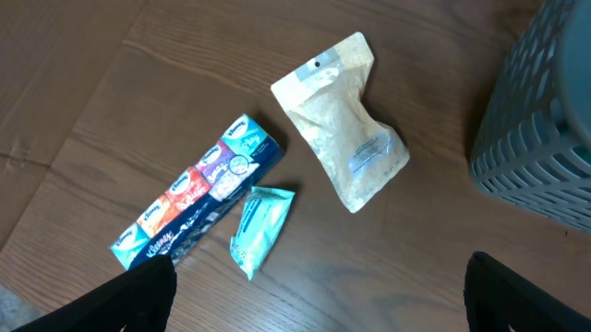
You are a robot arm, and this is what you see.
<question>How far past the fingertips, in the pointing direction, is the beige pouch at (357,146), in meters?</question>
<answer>0.303 m</answer>
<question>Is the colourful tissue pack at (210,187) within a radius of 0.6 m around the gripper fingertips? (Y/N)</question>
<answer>Y</answer>
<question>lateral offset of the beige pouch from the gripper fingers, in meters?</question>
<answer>Right 0.080 m</answer>
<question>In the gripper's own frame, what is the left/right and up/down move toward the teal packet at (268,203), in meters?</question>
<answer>Left 0.039 m and down 0.147 m</answer>
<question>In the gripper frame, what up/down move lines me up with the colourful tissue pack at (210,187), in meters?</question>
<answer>Down 0.132 m</answer>
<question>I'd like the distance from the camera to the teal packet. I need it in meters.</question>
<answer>0.398 m</answer>
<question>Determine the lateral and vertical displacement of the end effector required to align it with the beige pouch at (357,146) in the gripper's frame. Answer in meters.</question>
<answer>Right 0.080 m and down 0.081 m</answer>
